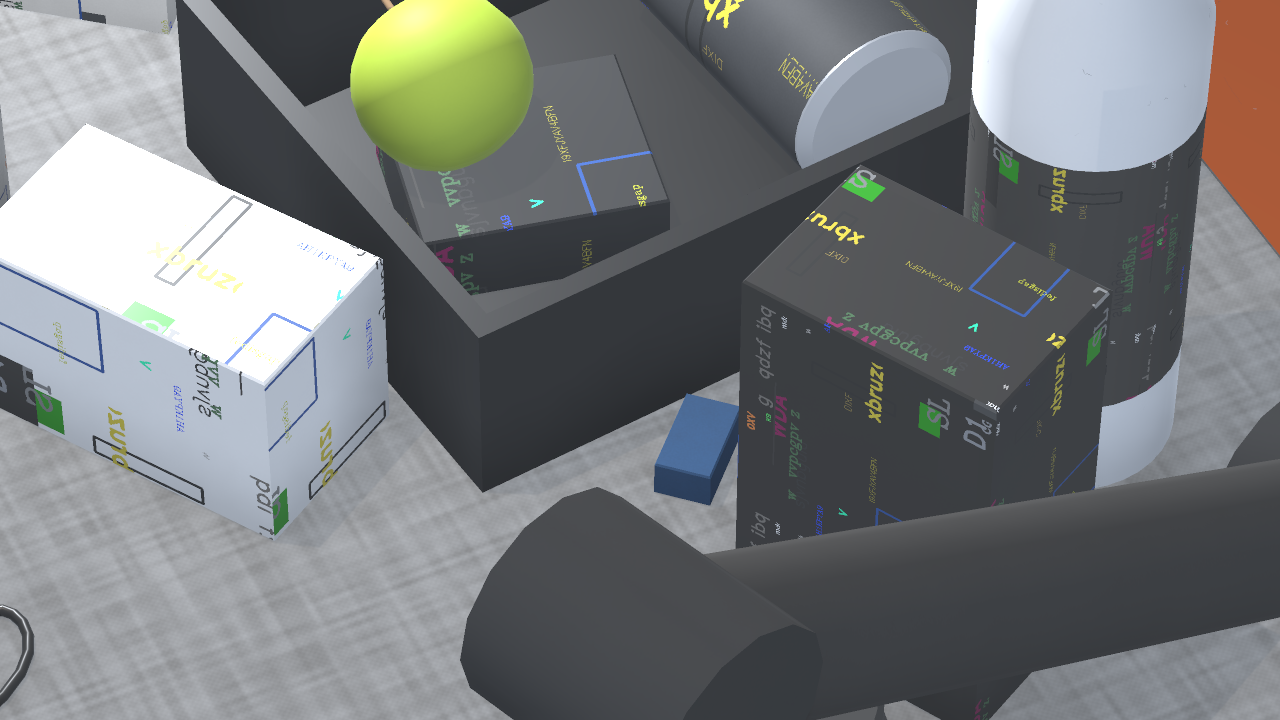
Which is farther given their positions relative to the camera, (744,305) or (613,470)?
(613,470)

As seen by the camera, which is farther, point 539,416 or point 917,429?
point 539,416

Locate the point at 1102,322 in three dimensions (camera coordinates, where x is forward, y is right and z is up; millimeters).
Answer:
(1723, 144, 12)

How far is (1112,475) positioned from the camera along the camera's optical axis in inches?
73.52

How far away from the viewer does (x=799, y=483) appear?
1.766 metres

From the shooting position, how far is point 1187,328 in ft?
6.303

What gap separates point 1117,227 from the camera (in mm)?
1779

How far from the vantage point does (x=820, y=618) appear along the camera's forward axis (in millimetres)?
1351

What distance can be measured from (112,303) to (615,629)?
0.558 m

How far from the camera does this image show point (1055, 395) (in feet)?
5.633

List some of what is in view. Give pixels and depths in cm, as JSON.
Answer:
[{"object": "block", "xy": [697, 450], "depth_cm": 186.1}]

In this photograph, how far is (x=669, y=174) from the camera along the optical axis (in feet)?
6.460

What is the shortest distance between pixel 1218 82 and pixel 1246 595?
1722 millimetres

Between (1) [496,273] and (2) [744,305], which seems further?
(1) [496,273]

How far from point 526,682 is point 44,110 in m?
0.732

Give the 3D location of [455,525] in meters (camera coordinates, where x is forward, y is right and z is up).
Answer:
(1.856, -0.062, -0.055)

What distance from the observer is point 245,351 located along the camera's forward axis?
180.5cm

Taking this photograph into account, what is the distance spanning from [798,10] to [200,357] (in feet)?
0.873
